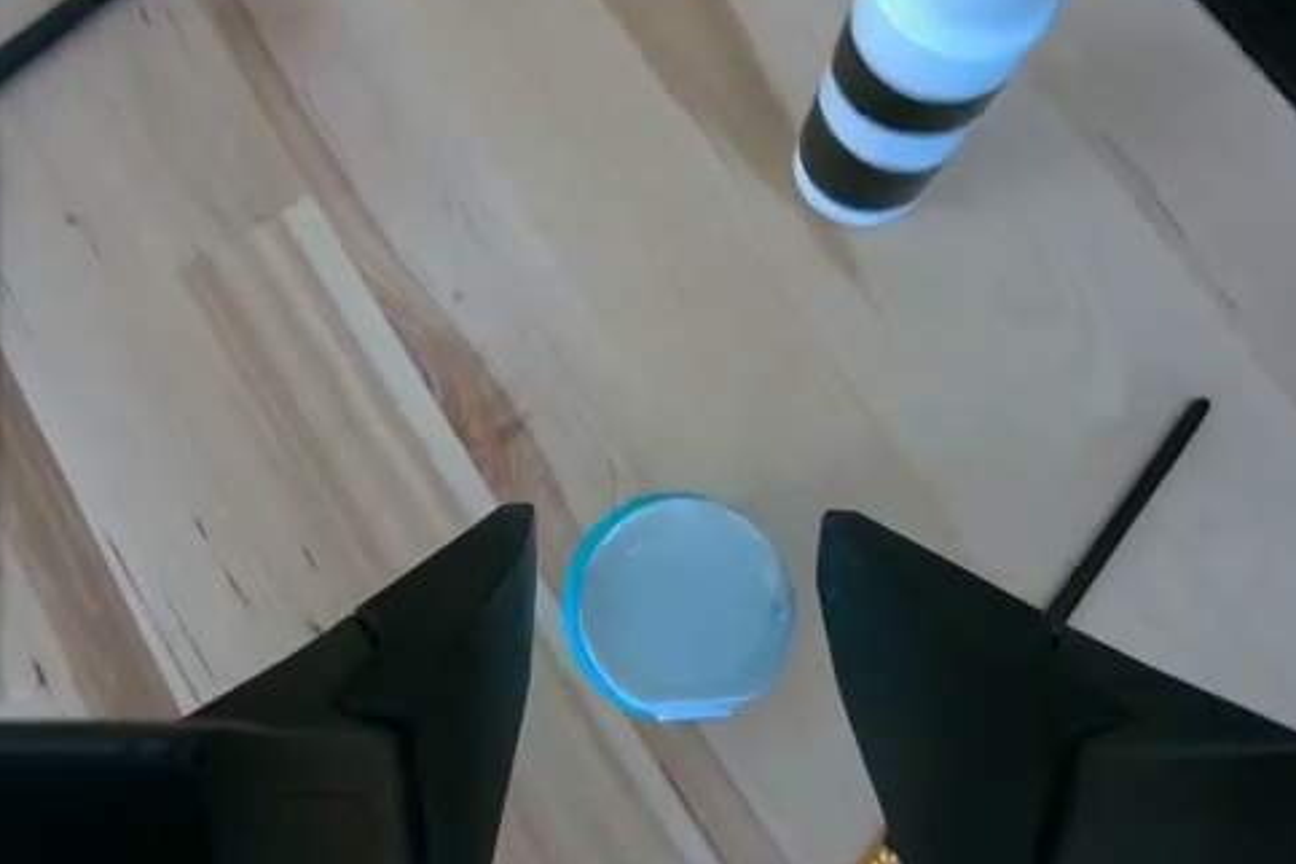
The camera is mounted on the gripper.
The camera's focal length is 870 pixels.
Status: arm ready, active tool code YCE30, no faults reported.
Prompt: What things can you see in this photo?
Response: I can see a wooden surface, a round pale object with a blue edge, a white and dark striped container, a thin black stick, black gripper fingers, and a bit of something gold at the bottom edge.

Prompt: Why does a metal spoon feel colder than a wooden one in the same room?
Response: Metal conducts heat away from your hand faster than wood does.

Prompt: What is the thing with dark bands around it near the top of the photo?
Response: It looks like a white cylindrical container, perhaps a bottle, with two dark stripes.

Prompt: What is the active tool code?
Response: YCE30

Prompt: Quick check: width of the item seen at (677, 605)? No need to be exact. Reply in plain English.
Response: Just about 3 cm.

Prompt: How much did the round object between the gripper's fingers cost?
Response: I can't tell its price from the photo.

